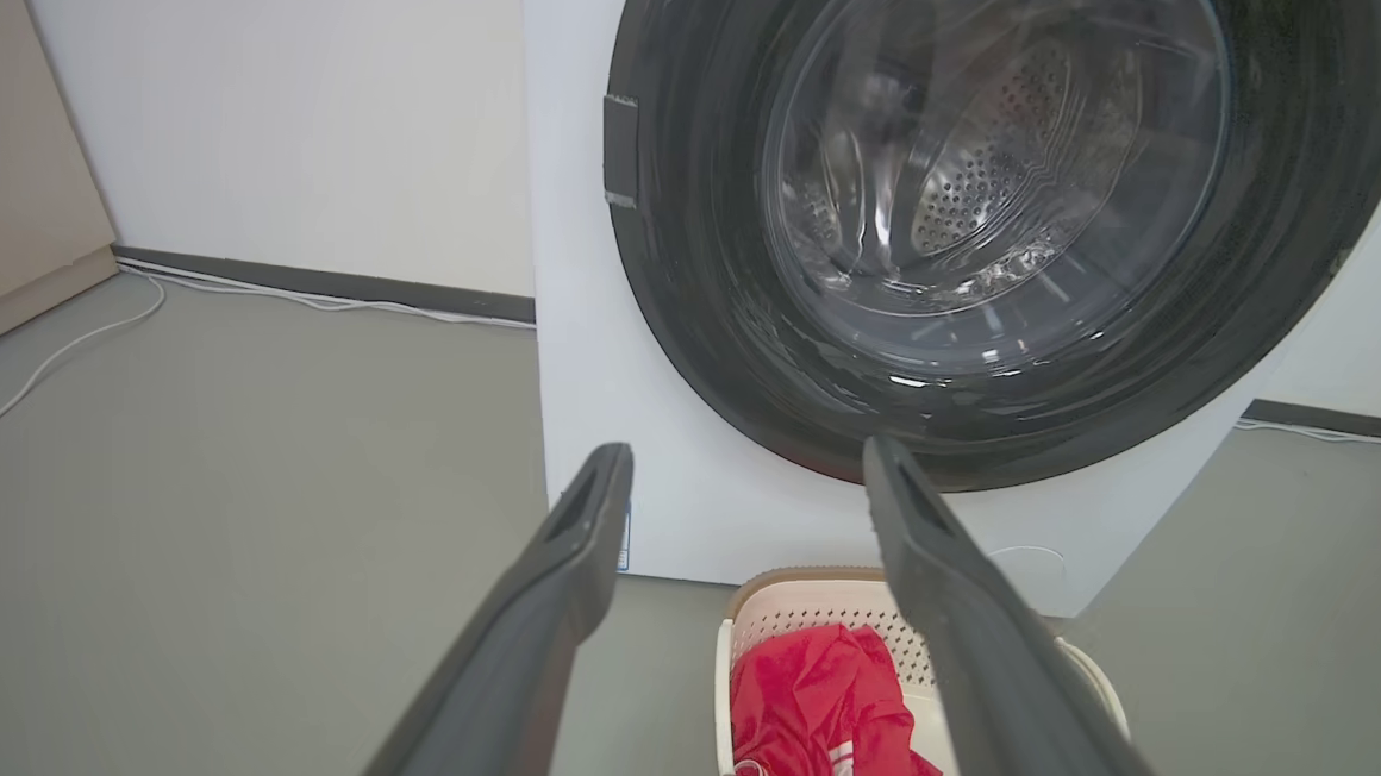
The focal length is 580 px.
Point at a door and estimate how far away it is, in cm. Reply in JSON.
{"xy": [676, 270], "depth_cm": 41.3}
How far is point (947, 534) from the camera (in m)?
0.080
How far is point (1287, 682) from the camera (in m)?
0.673
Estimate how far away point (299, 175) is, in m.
0.895
